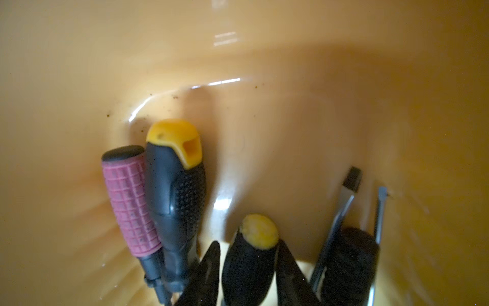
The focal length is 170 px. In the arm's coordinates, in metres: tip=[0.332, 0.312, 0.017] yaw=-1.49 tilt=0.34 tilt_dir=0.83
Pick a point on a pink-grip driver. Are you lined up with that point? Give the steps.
Pink-grip driver: pixel (129, 202)
Spot straight below the gripper: (245, 249)
Gap right in the image ≈ -0.052 m
Gap up in the image ≈ 0.031 m
Image right, in the arm's axes = (cos(yaw), sin(yaw)) = (cos(-1.49), sin(-1.49)) = (0.081, -0.997)
Image up, in the arm's axes = (-sin(yaw), cos(yaw)) = (0.997, 0.081)
Move = gap right · image right + gap up · image up = -0.052 · (0.081, -0.997) + 0.031 · (0.997, 0.081) = (0.027, 0.054) m
Goal = tip + move = (0.332, 0.312) + (0.027, 0.054) = (0.359, 0.366) m
Distance to move = √(0.027² + 0.054²) = 0.060 m
Lined up (within 0.02 m)? 0.060 ≥ 0.02, so no
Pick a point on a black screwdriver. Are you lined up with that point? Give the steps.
Black screwdriver: pixel (257, 230)
Spot straight below the gripper: (245, 249)
Gap right in the image ≈ 0.007 m
Gap up in the image ≈ 0.017 m
Image right, in the arm's axes = (cos(yaw), sin(yaw)) = (cos(-1.49), sin(-1.49)) = (0.081, -0.997)
Image up, in the arm's axes = (-sin(yaw), cos(yaw)) = (0.997, 0.081)
Move = gap right · image right + gap up · image up = 0.007 · (0.081, -0.997) + 0.017 · (0.997, 0.081) = (0.018, -0.006) m
Goal = tip + move = (0.332, 0.312) + (0.018, -0.006) = (0.350, 0.306) m
Distance to move = √(0.018² + (-0.006)²) = 0.019 m
Lined up (within 0.02 m)? 0.019 < 0.02, so yes
